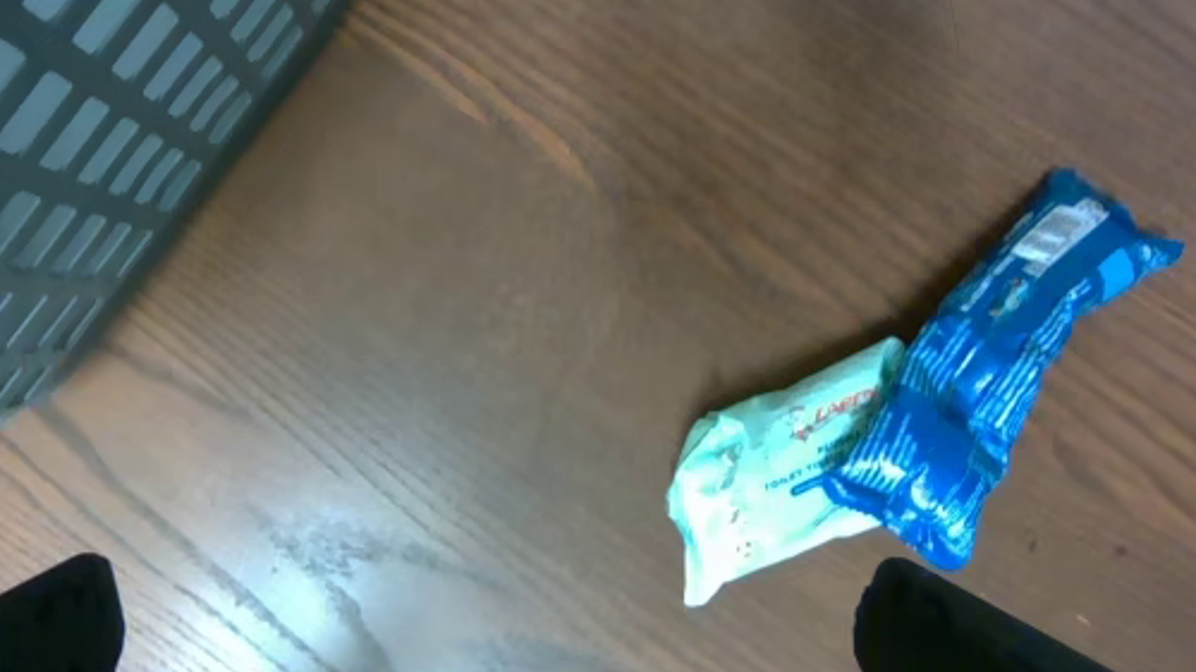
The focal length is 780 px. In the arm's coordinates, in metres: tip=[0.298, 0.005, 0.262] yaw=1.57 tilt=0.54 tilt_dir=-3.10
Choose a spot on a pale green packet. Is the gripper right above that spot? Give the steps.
Pale green packet: at (752, 515)
Going straight down, the gripper lands at: (497, 448)
Error right in the picture ≈ 0.108 m
Error up in the picture ≈ -0.025 m
Picture right, in the arm's axes = (cos(yaw), sin(yaw)) = (cos(1.57), sin(1.57)) = (0.001, 1.000)
Picture up, in the arm's axes = (-sin(yaw), cos(yaw)) = (-1.000, 0.001)
Move = error right × picture right + error up × picture up = 0.108 × (0.001, 1.000) + (-0.025) × (-1.000, 0.001) = (0.025, 0.108) m
Goal = tip + move = (0.298, 0.005) + (0.025, 0.108) = (0.323, 0.113) m
Length of the move = √(0.025² + 0.108²) = 0.111 m
Lined up (within 0.02 m)? 0.111 ≥ 0.02, so no
